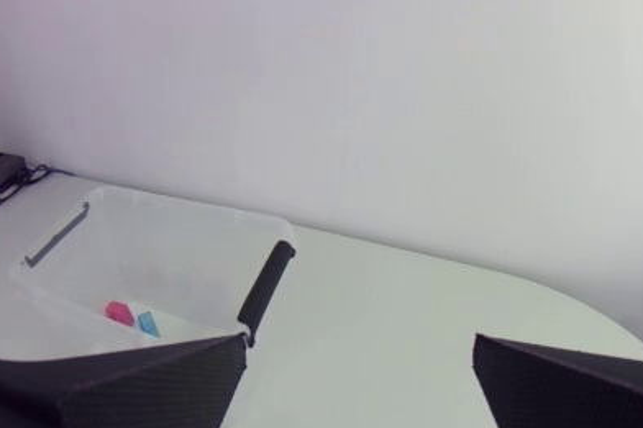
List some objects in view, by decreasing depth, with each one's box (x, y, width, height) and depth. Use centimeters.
clear plastic bin: [11, 185, 284, 168], 42.2 cm
pink object: [105, 302, 30, 24], 41.1 cm

